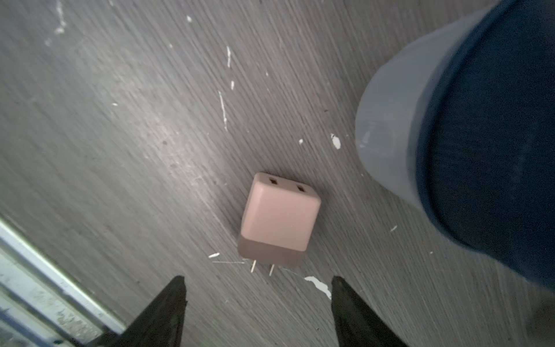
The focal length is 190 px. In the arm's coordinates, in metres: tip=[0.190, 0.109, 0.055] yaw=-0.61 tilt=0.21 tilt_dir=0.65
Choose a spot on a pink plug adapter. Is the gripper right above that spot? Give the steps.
Pink plug adapter: at (281, 217)
Where the gripper would land: (266, 256)
Gap right in the picture: about 0.008 m
Gap up in the picture: about 0.024 m
Picture right, in the arm's axes = (cos(yaw), sin(yaw)) = (cos(-0.61), sin(-0.61)) = (0.820, -0.573)
Picture up, in the arm's axes = (-sin(yaw), cos(yaw)) = (0.573, 0.820)
Move = gap right * picture right + gap up * picture up = 0.008 * (0.820, -0.573) + 0.024 * (0.573, 0.820) = (0.020, 0.015) m
Goal = tip + move = (0.190, 0.109) + (0.020, 0.015) = (0.210, 0.124) m
Length of the move = sqrt(0.020^2 + 0.015^2) = 0.025 m
Lined up (within 0.02 m)? 0.025 >= 0.02, so no
